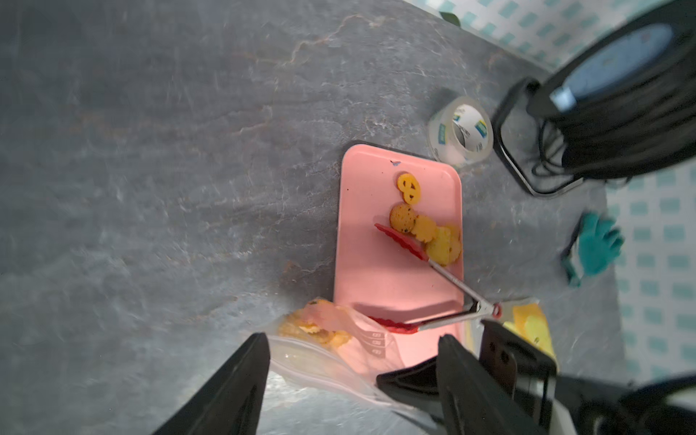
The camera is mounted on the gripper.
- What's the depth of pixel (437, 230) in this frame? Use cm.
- ~38 cm.
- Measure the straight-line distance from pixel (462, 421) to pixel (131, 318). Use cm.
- ~31 cm.
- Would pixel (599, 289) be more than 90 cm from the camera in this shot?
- No.
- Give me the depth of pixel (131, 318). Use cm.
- ~25 cm.
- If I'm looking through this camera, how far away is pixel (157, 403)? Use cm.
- ~25 cm.
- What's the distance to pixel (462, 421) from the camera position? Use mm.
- ~75 mm.
